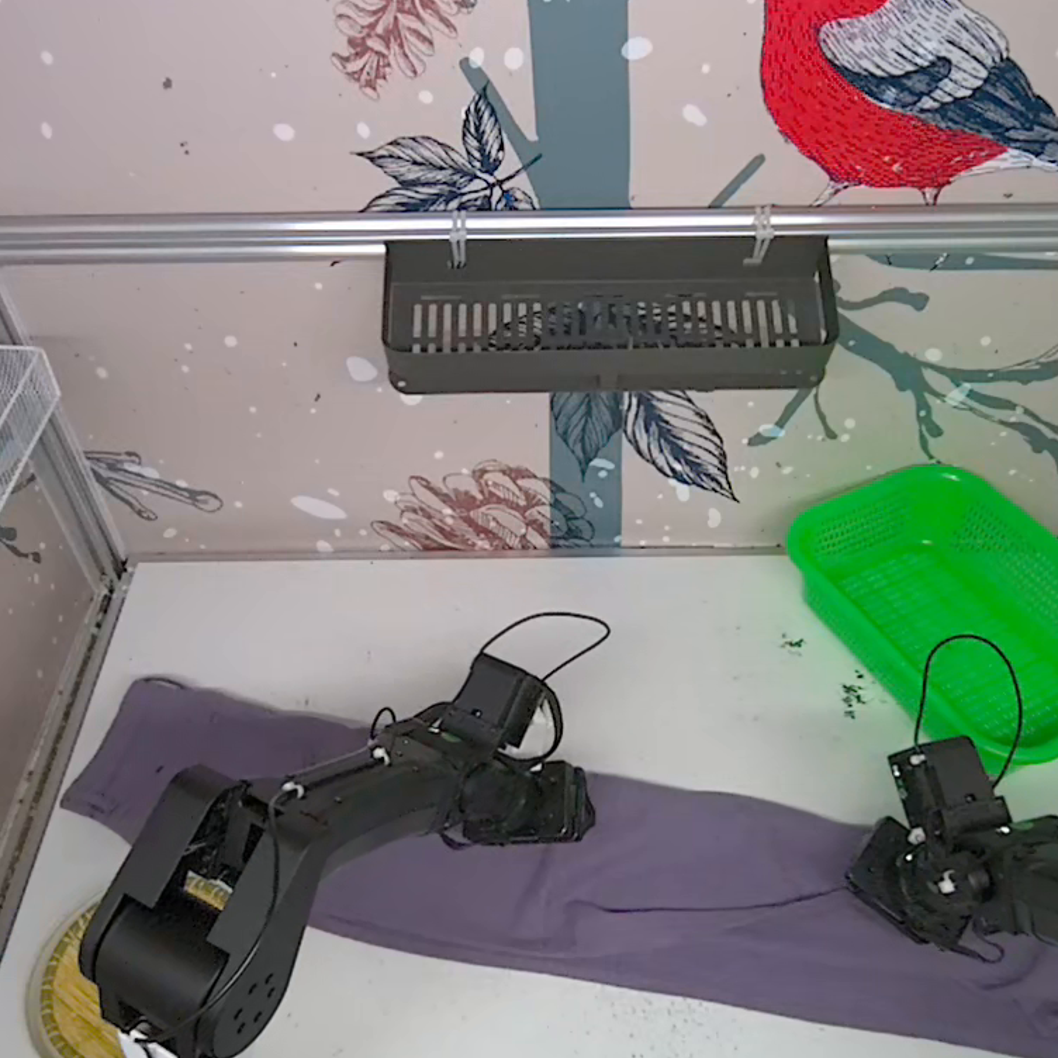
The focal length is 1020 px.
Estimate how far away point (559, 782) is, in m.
0.885
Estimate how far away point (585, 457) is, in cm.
120.9
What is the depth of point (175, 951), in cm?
51.5
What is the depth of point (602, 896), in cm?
93.0
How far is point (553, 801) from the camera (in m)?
0.881
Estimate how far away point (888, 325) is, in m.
1.067
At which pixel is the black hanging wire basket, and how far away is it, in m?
(612, 313), 1.089 m
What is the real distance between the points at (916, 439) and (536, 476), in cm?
44.2
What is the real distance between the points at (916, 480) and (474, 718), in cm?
67.5
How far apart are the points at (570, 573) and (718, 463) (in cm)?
22.5
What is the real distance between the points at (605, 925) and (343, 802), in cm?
40.8
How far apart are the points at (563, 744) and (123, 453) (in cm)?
69.0
